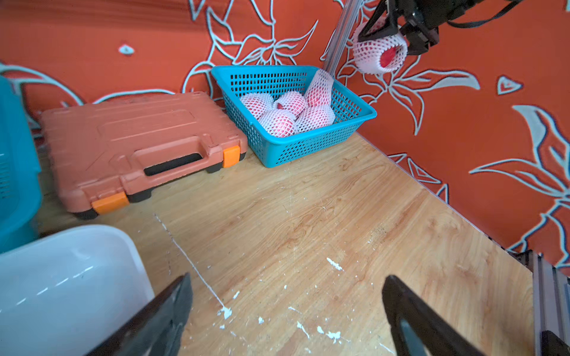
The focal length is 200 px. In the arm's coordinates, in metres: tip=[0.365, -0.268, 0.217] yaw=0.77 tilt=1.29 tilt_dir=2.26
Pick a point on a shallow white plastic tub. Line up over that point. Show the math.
Shallow white plastic tub: pixel (76, 287)
Spot straight below the gripper: (244, 351)
Offset right in the picture ≈ -0.194 m
Offset up in the picture ≈ 0.047 m
Picture right, in the arm's axes = (cos(yaw), sin(yaw)) = (cos(0.77), sin(0.77)) = (0.718, 0.696)
Picture up, in the arm's axes = (-sin(yaw), cos(yaw)) = (-0.696, 0.718)
Move = offset right · picture right + offset up · picture up = -0.194 · (0.718, 0.696) + 0.047 · (-0.696, 0.718) = (-0.172, -0.101) m
Target = tip + move = (0.365, -0.268) + (-0.172, -0.101) = (0.193, -0.369) m
Distance to move = √((-0.172)² + (-0.101)²) = 0.199 m
Lined up before the move (within 0.02 m)? 0.199 ≥ 0.02, so no
